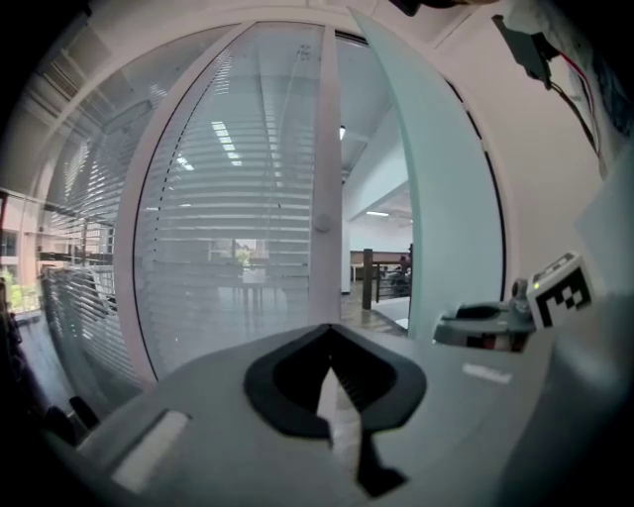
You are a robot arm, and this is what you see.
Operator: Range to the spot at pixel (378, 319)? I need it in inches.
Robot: 90.1
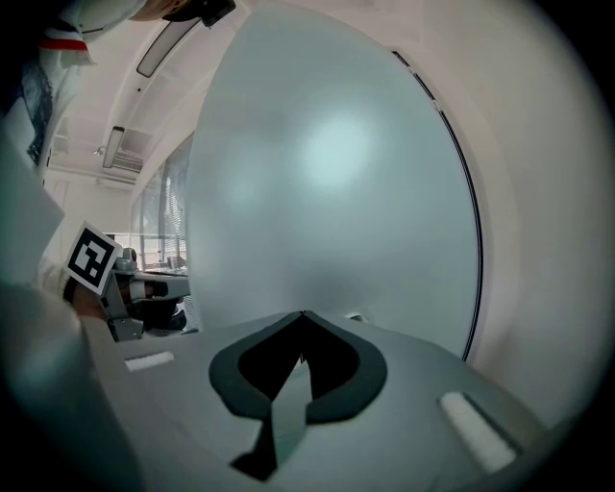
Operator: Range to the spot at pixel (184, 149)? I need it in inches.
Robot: 39.9
